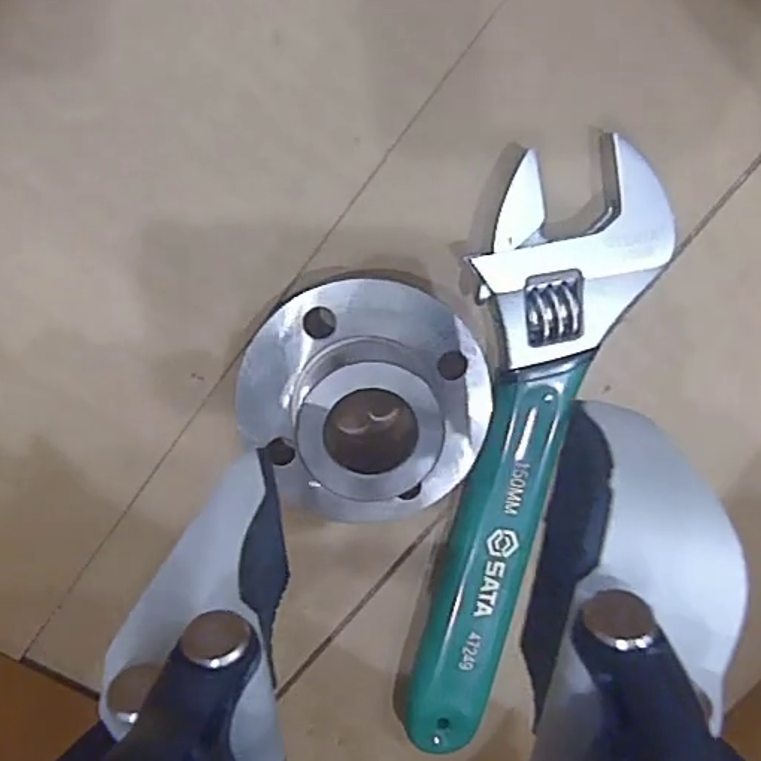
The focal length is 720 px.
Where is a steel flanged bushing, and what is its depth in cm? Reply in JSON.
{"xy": [363, 391], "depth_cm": 15.5}
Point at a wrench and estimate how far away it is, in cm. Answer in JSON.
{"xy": [561, 293], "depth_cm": 15.0}
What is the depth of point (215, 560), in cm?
10.1
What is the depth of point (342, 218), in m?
0.145
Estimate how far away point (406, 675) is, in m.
0.192
